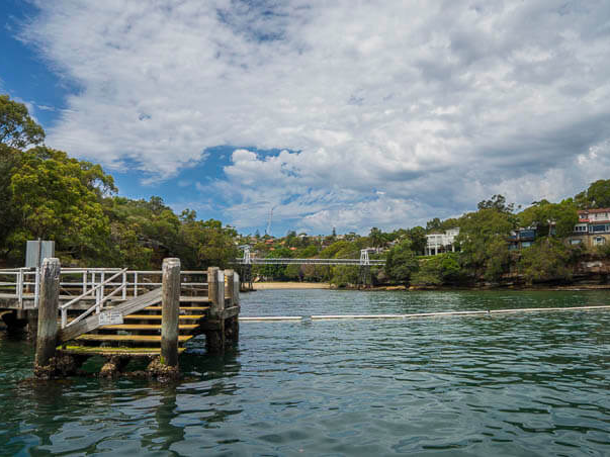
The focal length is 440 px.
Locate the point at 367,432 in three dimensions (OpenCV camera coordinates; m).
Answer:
(1.05, 3.40, 7.26)

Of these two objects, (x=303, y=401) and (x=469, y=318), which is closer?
(x=303, y=401)

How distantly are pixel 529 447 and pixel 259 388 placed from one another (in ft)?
19.2

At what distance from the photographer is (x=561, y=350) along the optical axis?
14.2 m

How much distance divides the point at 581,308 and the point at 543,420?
25.9m

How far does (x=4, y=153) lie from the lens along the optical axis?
3827 cm

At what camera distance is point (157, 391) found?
10041 millimetres

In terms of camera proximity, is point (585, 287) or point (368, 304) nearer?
point (368, 304)

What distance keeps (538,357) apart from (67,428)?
41.0 ft

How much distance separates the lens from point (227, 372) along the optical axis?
40.0 feet

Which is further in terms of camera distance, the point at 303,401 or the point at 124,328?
the point at 124,328

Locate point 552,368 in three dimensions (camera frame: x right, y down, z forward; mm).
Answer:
(6698, 3785, 11598)

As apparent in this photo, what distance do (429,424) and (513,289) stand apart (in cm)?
7907

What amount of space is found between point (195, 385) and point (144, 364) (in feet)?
10.6

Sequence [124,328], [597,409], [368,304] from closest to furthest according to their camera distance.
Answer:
1. [597,409]
2. [124,328]
3. [368,304]

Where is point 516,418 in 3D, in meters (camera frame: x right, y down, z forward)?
(3.81, 3.42, 7.76)

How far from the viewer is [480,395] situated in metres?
9.17

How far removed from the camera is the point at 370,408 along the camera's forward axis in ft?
27.8

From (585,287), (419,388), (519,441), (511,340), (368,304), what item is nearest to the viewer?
(519,441)

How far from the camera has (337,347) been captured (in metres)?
15.9

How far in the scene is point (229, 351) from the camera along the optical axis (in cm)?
1558

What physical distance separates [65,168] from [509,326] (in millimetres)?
35050

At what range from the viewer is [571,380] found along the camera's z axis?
33.5 ft
